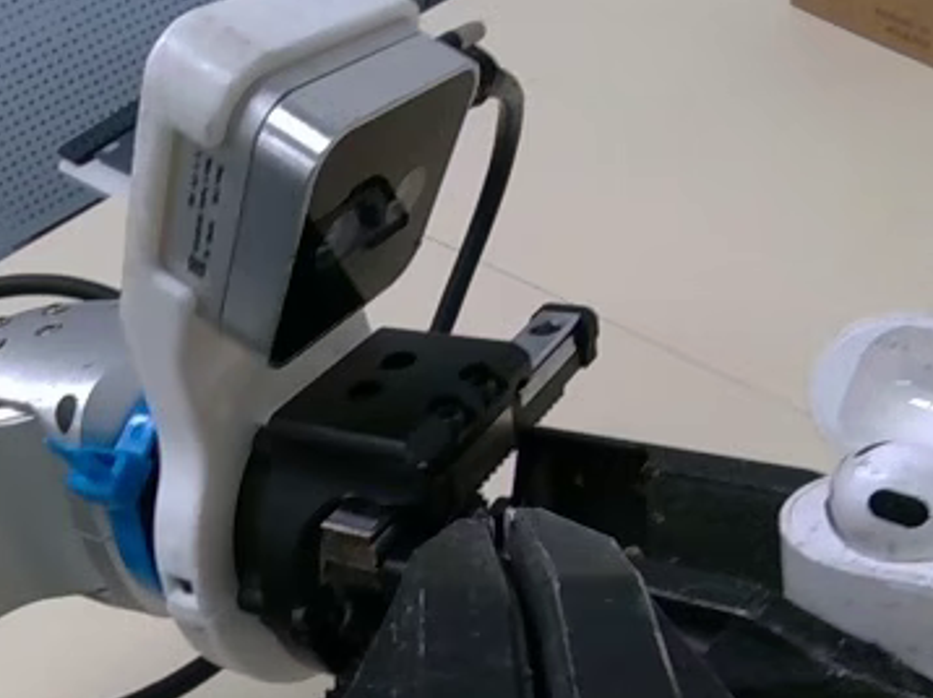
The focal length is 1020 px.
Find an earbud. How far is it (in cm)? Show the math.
Location: (905, 506)
Opposite edges: (894, 560), (916, 447)
Apparent size = √((916 − 894)² + (560 − 447)²) = 115 px
True size ≈ 1.4 cm
Distance = focal length × true size ÷ apparent size = 1020 × 1.4 ÷ 115 = 12.4 cm
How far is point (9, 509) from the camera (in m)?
0.206
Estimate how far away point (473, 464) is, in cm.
16.6
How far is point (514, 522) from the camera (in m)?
0.091
